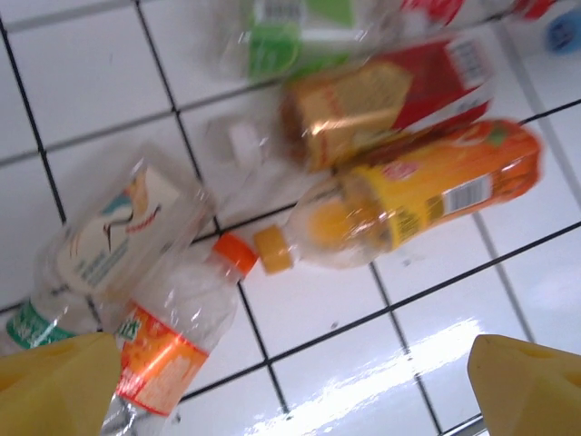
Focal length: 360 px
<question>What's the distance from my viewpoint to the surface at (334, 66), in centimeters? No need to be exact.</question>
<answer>24</answer>
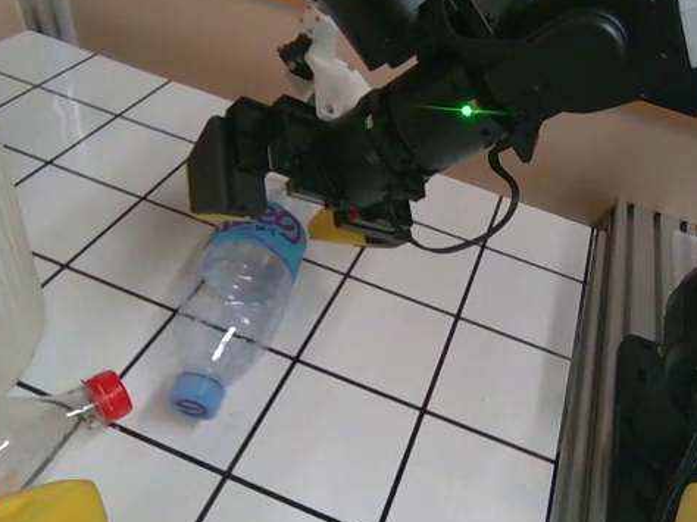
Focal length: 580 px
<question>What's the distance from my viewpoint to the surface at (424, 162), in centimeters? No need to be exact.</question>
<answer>31</answer>
